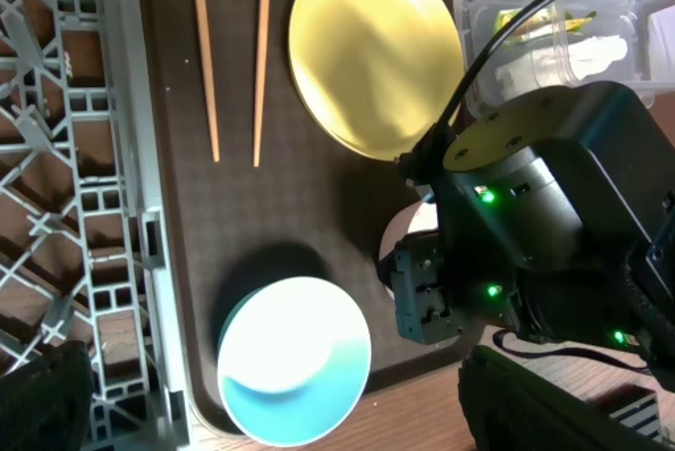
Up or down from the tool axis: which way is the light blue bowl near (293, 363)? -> down
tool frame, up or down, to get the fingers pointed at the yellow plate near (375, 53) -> up
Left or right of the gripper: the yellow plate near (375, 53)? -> right
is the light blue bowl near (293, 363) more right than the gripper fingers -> yep
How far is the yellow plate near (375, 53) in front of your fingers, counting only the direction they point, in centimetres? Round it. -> 35 cm
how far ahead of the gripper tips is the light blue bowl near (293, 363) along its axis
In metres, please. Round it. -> 0.19 m
